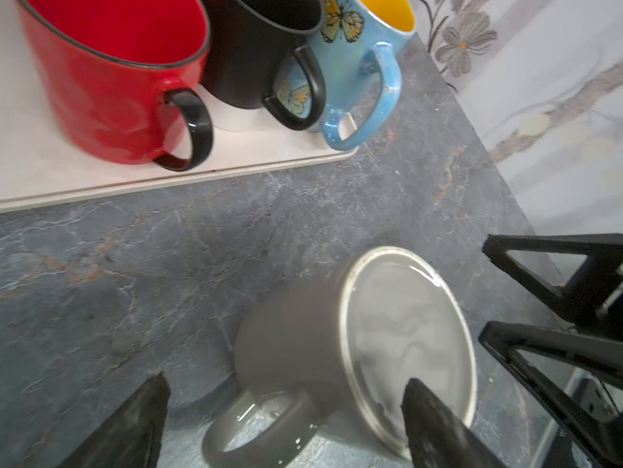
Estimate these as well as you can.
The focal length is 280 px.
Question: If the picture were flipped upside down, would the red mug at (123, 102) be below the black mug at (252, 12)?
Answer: no

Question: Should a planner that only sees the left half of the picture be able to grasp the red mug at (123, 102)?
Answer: yes

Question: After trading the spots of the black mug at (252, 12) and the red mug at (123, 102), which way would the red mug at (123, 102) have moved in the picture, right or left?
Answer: right

